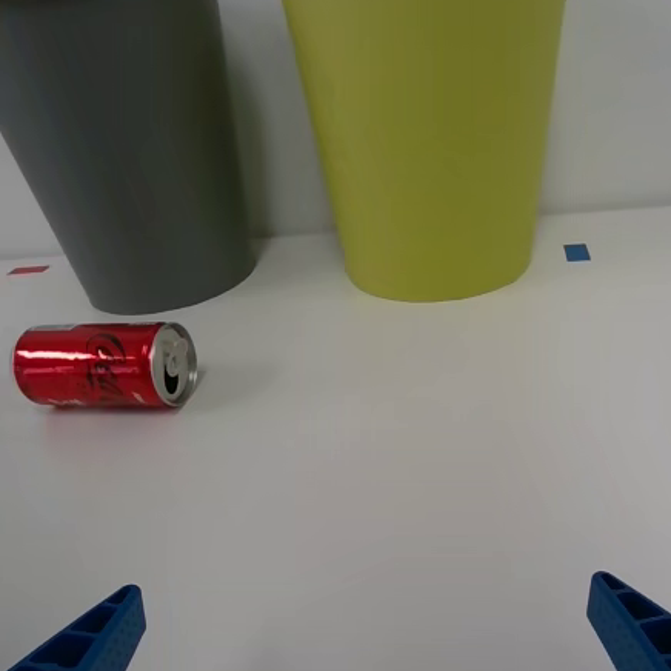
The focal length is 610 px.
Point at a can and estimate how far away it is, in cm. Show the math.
Position in the image: (105, 365)
Endpoints: (105, 323), (105, 408)
Apparent size = 408 − 323 = 85 px
Actual size ≈ 5.3 cm
Distance = focal length × actual size ÷ apparent size = 610 × 5.3 ÷ 85 = 38.0 cm
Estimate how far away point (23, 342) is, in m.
0.377
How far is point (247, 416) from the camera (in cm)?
36.9
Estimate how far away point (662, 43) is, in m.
0.497
